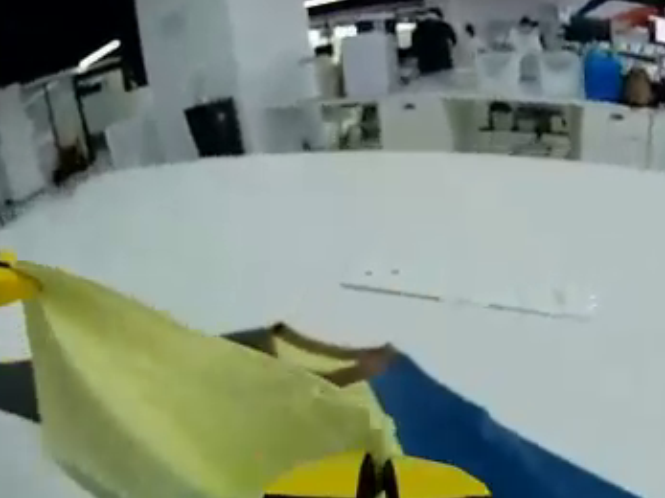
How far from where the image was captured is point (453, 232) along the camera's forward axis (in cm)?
57.6

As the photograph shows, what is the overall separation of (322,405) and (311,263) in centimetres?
41.2

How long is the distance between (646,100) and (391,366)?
7.374ft

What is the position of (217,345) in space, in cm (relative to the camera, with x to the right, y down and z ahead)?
(-5.4, 4.4, 18.0)

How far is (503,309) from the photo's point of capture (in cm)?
39.8

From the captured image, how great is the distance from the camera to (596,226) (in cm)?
52.3

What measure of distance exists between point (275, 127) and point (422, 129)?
1213mm

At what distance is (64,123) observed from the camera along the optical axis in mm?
5050

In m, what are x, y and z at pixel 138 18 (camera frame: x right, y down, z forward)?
(-1.712, -1.995, 2.814)

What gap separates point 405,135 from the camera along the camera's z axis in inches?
92.12

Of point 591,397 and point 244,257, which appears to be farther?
point 244,257

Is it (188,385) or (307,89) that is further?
(307,89)

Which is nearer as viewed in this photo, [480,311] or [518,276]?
[480,311]

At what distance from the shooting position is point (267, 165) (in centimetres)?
112.4

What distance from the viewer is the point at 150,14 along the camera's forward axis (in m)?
2.741

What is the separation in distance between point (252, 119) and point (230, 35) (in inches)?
25.57

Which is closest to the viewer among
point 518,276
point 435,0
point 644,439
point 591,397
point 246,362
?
point 246,362

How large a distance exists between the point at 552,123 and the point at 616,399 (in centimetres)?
451.0

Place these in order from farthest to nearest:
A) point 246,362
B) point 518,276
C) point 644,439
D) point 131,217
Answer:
point 131,217 > point 518,276 > point 644,439 > point 246,362

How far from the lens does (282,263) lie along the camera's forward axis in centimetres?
57.5

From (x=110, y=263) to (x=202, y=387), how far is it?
64.4 cm

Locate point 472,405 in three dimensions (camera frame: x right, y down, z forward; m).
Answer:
(0.110, 0.124, 0.293)

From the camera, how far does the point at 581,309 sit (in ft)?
1.209
